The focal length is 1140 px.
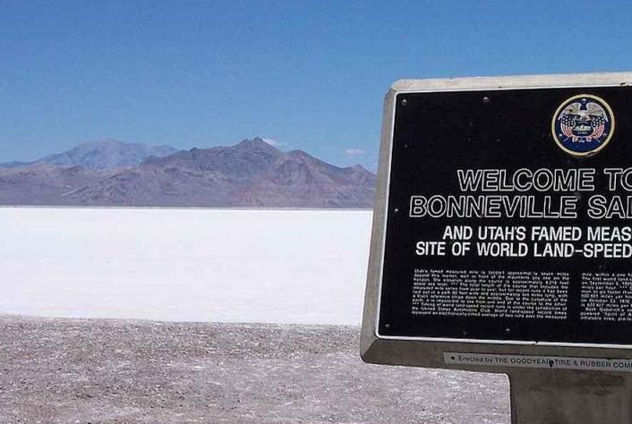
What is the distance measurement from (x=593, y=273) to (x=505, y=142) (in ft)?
2.07

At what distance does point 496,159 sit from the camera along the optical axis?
14.9ft

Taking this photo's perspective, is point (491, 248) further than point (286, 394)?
No

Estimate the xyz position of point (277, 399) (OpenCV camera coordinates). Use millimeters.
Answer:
(-288, 1390, 8403)

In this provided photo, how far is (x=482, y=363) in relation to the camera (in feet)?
14.3

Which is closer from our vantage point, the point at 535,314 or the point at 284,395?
the point at 535,314

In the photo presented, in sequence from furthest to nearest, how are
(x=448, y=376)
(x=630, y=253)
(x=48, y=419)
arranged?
(x=448, y=376), (x=48, y=419), (x=630, y=253)

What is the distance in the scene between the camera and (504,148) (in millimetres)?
4534

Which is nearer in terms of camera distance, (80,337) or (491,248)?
(491,248)

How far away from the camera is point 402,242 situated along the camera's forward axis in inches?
181

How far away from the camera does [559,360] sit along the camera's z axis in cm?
425

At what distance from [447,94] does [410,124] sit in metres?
0.19

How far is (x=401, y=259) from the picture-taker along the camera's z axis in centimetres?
459

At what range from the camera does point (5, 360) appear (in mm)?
9569

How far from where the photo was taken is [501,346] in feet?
14.2

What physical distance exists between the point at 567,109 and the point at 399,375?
5.35 metres

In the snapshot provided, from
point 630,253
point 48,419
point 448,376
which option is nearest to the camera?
point 630,253

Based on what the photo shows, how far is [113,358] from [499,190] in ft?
19.6

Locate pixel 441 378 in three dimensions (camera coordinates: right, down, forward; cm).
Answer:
(105, 139, 944)

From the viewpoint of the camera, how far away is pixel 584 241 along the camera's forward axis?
4.33m

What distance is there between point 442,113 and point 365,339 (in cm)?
98

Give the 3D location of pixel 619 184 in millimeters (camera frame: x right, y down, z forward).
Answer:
(1157, -104, 4343)

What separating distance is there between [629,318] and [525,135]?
83 centimetres
